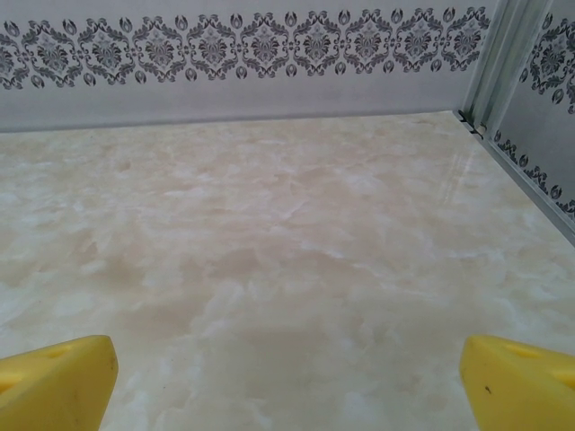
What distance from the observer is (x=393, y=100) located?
0.597 metres

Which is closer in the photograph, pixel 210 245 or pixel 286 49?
pixel 210 245

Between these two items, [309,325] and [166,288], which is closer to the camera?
[309,325]

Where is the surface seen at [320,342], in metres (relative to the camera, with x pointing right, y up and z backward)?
(0.026, -0.098, -0.279)

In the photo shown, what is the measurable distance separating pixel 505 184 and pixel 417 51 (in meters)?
0.251

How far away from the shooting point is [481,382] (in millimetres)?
85

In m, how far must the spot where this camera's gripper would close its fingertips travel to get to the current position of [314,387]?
0.182

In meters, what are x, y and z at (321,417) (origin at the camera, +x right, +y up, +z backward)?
(0.023, -0.135, -0.238)

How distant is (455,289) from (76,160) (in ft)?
1.603

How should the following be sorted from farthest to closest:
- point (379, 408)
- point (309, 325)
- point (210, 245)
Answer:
point (210, 245)
point (309, 325)
point (379, 408)

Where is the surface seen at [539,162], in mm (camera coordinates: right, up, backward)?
(342, 78, -476)

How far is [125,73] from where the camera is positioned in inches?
20.61

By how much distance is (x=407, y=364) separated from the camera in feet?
0.876

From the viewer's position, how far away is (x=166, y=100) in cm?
55.8

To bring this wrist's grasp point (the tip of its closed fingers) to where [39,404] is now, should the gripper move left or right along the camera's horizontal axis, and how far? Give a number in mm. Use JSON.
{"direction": "left", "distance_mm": 48}

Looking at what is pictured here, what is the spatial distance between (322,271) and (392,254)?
0.242 feet

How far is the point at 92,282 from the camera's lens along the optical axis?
32.1 centimetres

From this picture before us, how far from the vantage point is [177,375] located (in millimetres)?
259

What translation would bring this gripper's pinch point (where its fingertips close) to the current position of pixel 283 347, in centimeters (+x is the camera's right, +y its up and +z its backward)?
(-0.4, -6.5, -18.2)

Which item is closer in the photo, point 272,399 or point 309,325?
point 272,399

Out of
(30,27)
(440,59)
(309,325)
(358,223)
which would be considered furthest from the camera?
(440,59)

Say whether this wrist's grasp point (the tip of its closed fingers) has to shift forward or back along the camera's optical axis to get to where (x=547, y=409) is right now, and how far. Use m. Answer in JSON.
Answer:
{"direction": "back", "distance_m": 0.029}

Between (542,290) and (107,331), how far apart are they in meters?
0.381

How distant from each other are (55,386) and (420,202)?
40.2cm

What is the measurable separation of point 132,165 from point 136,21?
20.1 cm

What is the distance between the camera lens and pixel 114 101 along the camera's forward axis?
0.551m

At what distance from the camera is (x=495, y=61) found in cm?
53.8
